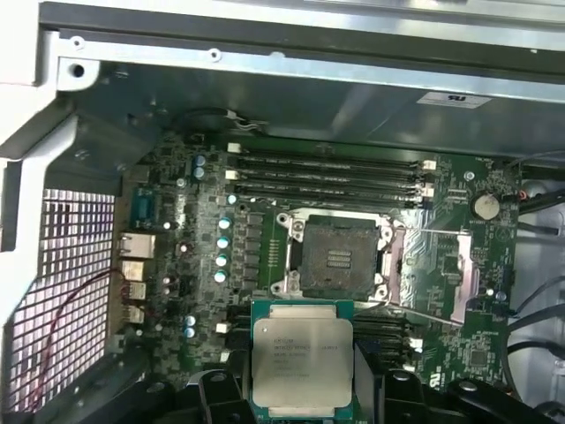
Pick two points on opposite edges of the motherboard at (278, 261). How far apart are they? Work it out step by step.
Physical span ~ 30.7 cm
Edges: (120, 259), (513, 264)
Span in the image = sqrt((513 - 120)**2 + (264 - 259)**2) = 393 px
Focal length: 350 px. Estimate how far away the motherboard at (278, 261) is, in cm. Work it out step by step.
Depth = focal length * physical span / span in the image = 350 * 30.7 / 393 = 27.3 cm
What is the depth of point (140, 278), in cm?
25.1
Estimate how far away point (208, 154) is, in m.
0.278
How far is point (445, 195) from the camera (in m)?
0.281
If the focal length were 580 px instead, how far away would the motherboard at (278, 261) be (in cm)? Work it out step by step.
Depth = focal length * physical span / span in the image = 580 * 30.7 / 393 = 45.3 cm
